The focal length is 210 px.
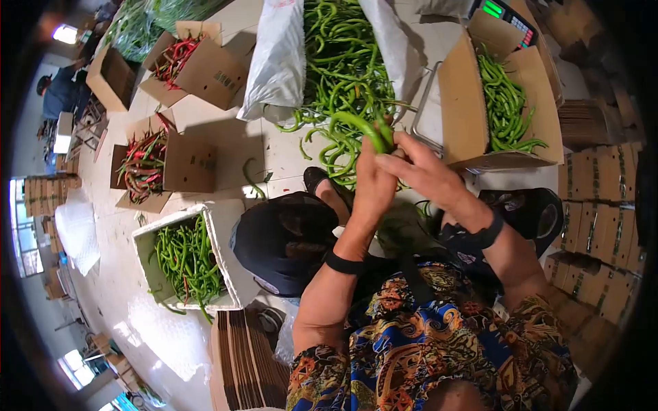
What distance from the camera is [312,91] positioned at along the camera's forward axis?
27.46 inches

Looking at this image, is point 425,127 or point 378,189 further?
point 425,127

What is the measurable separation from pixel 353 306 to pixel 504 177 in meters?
0.732

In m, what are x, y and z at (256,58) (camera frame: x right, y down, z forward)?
(-0.215, -0.407, 0.481)

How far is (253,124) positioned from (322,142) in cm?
29.0

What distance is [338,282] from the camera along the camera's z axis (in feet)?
0.967

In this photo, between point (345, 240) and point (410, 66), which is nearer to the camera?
point (345, 240)

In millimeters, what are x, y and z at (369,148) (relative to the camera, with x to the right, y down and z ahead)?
(52, -69, 279)

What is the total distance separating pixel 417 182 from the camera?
0.242 meters

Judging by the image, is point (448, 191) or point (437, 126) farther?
point (437, 126)

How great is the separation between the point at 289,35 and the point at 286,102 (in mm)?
218

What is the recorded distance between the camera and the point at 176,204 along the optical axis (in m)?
0.820

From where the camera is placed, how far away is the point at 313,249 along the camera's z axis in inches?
12.94

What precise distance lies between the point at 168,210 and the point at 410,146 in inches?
42.25

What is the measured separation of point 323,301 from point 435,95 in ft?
2.277

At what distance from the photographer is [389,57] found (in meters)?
0.549

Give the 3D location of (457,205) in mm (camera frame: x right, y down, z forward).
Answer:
(159, 8, 232)

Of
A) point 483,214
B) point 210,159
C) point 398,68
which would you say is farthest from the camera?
point 210,159

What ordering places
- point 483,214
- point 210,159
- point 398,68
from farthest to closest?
point 210,159 → point 398,68 → point 483,214

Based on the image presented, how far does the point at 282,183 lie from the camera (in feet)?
2.472

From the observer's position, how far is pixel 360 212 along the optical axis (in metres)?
0.282

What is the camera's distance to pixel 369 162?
277 mm

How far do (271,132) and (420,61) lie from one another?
26.18 inches
